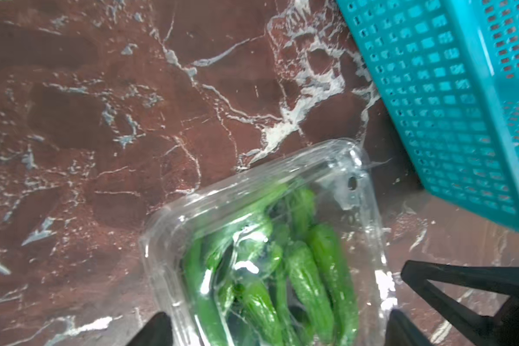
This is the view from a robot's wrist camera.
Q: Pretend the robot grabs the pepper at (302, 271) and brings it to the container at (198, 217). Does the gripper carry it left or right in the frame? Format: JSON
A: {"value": "left"}
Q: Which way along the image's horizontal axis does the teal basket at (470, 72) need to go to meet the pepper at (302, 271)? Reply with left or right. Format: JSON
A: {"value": "left"}
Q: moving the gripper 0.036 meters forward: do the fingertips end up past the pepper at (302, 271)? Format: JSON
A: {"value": false}
